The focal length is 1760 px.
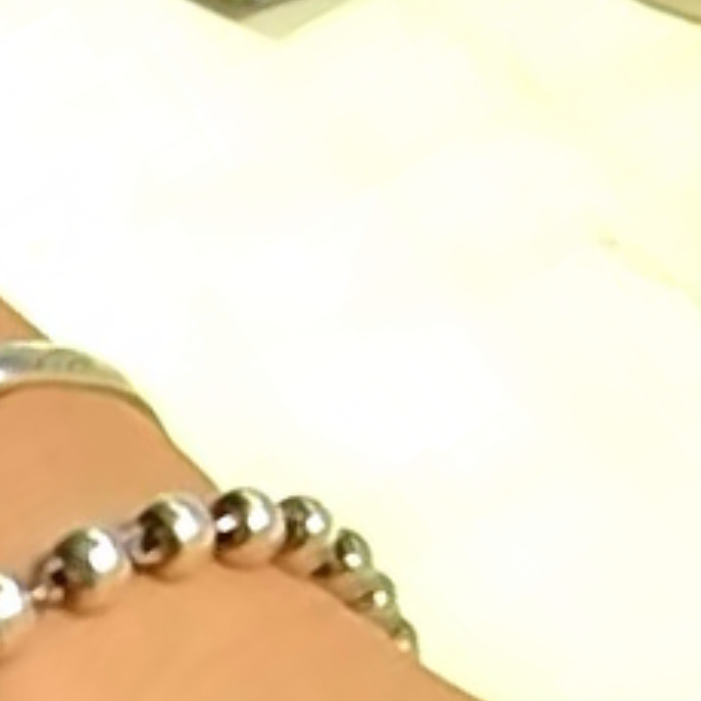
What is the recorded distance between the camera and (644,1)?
0.378 meters

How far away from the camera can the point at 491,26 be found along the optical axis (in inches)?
14.61

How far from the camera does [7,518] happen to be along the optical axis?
4.41 inches

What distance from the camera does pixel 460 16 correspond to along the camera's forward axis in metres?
0.377

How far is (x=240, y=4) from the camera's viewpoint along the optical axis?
0.373m

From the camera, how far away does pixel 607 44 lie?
14.60 inches

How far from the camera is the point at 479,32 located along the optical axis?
0.373 m

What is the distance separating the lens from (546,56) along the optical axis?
1.191ft

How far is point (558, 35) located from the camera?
1.220ft
